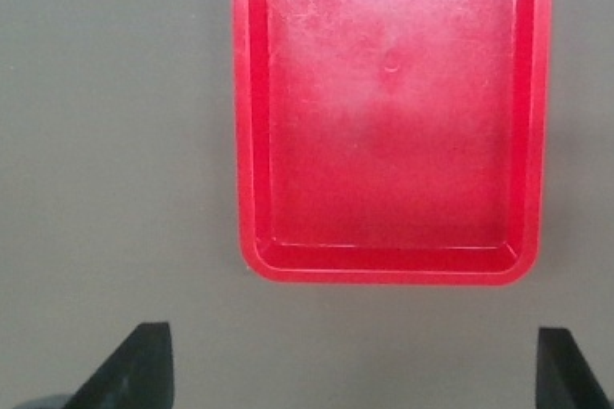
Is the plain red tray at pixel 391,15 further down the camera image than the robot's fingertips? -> no
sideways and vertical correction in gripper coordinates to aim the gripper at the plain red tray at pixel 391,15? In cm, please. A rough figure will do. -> 1cm to the right / 10cm up
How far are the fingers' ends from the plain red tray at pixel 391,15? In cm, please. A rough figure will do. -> 41cm
